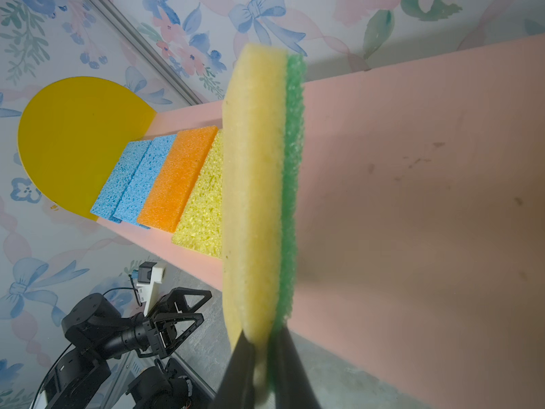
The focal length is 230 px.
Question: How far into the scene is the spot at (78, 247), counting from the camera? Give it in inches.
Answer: 24.2 in

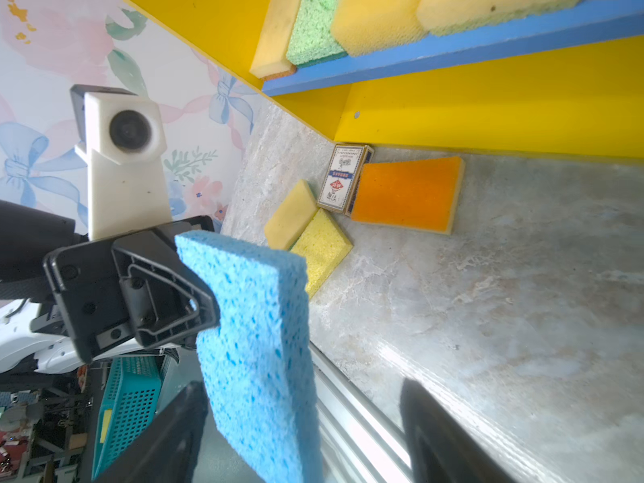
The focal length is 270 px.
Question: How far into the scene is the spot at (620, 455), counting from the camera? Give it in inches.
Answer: 7.3 in

